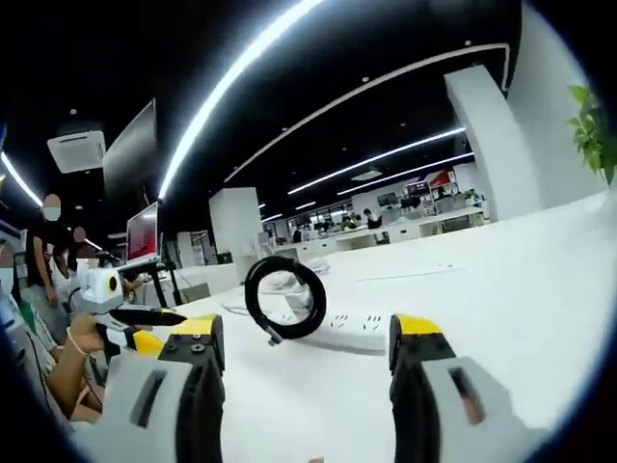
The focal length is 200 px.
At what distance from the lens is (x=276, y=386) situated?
0.157m

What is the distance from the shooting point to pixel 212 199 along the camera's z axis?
504.9cm

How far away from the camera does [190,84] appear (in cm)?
161.2

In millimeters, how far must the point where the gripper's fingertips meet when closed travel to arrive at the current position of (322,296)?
109

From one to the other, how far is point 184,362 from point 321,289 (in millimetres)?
192

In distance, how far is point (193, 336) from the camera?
0.077 m

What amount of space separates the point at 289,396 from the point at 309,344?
98 mm

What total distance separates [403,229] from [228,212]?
13.127 ft

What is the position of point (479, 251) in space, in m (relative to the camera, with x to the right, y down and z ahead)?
(0.437, 0.053, 0.377)

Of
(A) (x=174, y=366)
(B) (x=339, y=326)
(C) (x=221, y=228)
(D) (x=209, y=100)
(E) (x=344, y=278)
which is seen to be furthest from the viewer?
(C) (x=221, y=228)

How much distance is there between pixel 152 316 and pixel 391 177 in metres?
5.379

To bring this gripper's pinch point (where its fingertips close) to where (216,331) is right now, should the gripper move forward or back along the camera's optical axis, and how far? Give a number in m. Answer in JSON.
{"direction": "back", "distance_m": 0.039}

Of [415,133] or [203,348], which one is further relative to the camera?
[415,133]

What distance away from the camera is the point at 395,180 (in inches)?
188.54

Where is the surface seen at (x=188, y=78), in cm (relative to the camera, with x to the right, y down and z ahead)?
(-135.1, -172.3, 151.0)

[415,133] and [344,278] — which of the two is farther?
[415,133]

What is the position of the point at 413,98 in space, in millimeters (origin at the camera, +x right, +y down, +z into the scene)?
(1742, -2179, 2502)

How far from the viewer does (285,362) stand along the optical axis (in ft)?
0.660

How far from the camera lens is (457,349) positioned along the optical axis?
0.129 meters

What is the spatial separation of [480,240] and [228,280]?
2199 millimetres

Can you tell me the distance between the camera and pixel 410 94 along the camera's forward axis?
238.7cm

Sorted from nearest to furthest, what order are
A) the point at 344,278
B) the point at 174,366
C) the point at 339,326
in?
the point at 174,366, the point at 339,326, the point at 344,278

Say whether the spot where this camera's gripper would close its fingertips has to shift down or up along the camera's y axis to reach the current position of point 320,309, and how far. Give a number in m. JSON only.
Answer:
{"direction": "down", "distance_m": 0.038}

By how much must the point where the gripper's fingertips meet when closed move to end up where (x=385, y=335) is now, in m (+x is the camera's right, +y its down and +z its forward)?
(0.068, 0.052, 0.049)

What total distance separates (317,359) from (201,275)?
6.718ft

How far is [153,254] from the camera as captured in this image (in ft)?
2.175
